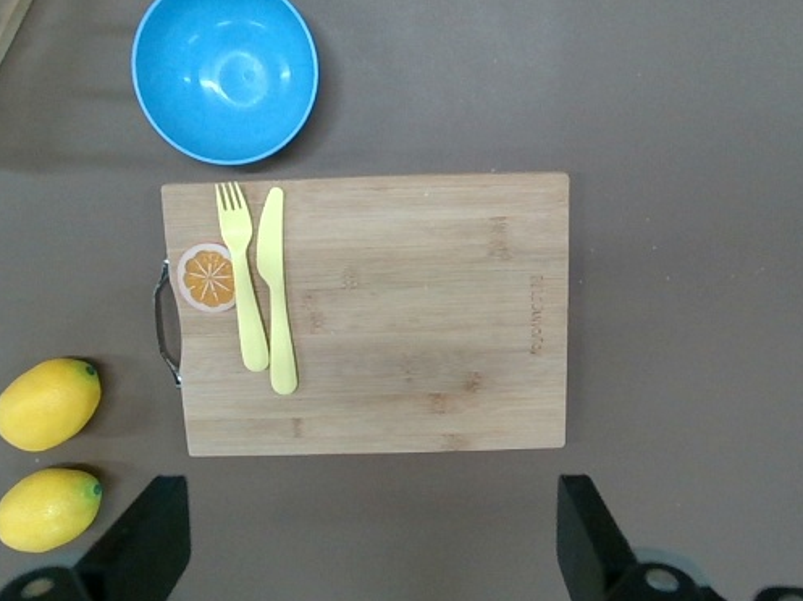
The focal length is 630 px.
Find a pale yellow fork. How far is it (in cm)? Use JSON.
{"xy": [235, 214], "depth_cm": 50.4}
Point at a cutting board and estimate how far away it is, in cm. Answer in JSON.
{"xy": [428, 278], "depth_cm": 51.7}
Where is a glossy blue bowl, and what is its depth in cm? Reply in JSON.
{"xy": [223, 50], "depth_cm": 48.2}
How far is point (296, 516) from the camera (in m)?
0.567
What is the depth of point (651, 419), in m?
0.550
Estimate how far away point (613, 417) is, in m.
0.550
